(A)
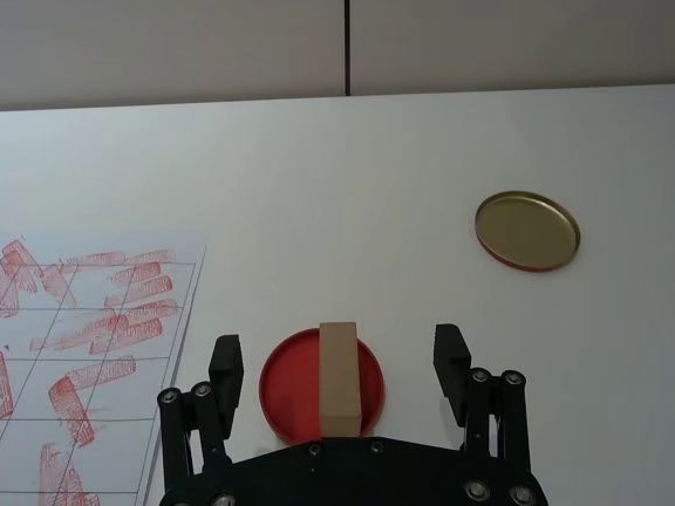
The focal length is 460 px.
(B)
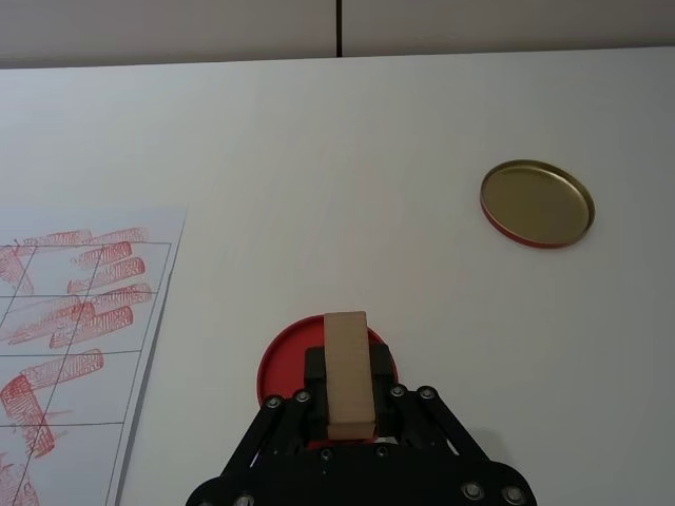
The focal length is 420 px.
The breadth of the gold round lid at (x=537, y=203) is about 3.2 inches.
